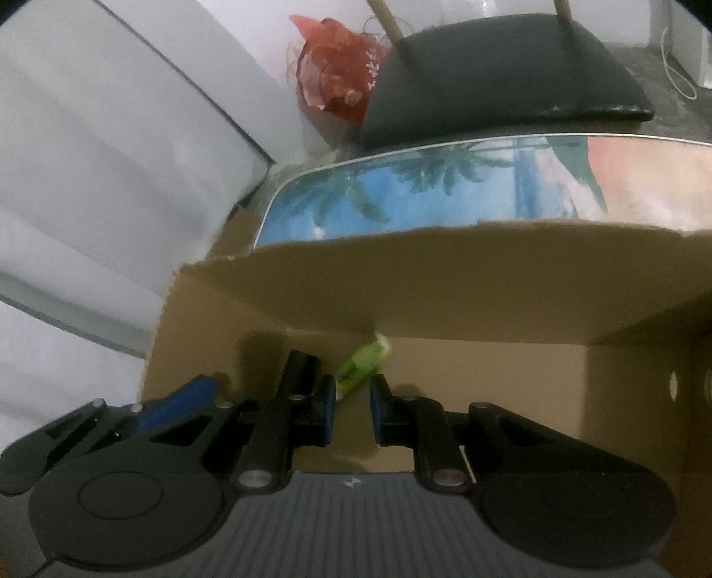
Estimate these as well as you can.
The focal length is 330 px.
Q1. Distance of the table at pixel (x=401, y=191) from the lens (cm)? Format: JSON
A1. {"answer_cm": 27}

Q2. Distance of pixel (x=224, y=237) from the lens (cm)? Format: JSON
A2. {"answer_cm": 106}

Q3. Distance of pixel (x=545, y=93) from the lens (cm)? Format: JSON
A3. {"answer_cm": 28}

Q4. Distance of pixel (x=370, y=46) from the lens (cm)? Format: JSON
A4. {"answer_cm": 75}

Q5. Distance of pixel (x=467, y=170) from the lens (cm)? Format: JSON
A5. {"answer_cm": 24}

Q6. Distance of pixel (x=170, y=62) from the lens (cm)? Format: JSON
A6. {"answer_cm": 74}

